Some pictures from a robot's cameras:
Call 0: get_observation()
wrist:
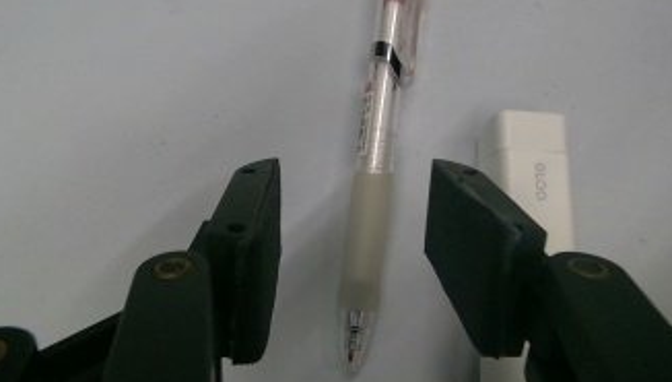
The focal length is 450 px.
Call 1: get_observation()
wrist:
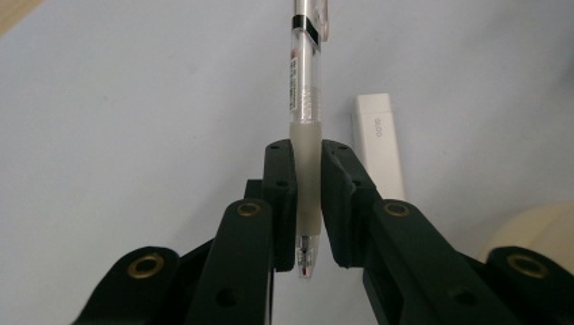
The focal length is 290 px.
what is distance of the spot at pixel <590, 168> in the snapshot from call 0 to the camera 0.143 metres
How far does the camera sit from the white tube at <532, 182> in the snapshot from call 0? 0.119 metres
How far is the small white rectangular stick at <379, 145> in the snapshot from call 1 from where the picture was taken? 0.155 metres
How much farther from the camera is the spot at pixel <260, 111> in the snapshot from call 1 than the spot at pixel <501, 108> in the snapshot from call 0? 0.043 metres
